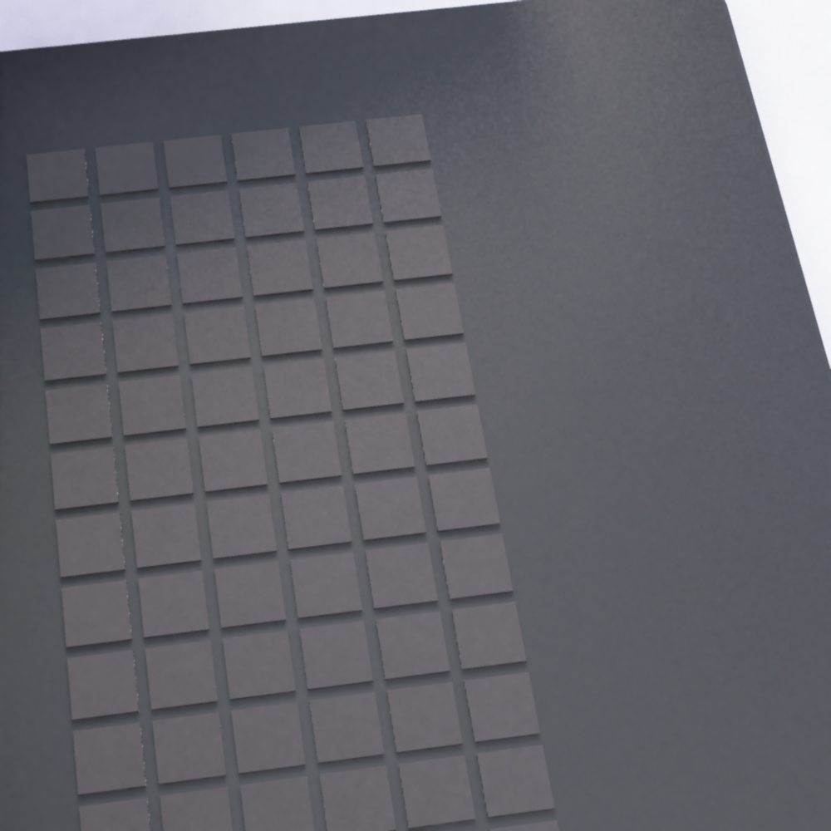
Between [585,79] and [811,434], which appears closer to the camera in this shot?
[811,434]

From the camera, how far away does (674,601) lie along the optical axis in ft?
1.786

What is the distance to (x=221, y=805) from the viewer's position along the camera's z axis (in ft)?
1.685

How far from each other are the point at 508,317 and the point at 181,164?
0.102 metres

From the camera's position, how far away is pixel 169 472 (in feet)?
1.826

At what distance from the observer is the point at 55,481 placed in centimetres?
55.4

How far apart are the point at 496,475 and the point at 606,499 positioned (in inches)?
1.13

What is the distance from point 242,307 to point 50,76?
3.78 inches

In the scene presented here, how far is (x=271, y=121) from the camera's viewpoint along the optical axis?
0.613 meters

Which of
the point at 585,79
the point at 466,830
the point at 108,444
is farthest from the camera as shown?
the point at 585,79

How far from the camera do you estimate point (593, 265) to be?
1.945 ft

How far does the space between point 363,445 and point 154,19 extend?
16.3cm

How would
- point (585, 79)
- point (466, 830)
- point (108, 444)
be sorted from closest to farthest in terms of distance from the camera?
point (466, 830), point (108, 444), point (585, 79)

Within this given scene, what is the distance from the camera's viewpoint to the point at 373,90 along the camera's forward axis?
2.033ft

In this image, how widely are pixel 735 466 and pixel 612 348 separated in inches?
1.83

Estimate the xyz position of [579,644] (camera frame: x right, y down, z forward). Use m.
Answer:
(0.041, 0.057, 0.538)

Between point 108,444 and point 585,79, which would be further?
point 585,79

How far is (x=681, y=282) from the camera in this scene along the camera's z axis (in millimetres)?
591

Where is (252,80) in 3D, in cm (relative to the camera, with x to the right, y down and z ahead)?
(-4.6, -9.5, 62.0)

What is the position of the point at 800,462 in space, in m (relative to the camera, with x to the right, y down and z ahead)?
(0.100, 0.012, 0.565)

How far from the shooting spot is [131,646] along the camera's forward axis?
534mm

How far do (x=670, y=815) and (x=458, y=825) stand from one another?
0.050 m

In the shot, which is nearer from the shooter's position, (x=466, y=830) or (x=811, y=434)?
(x=466, y=830)
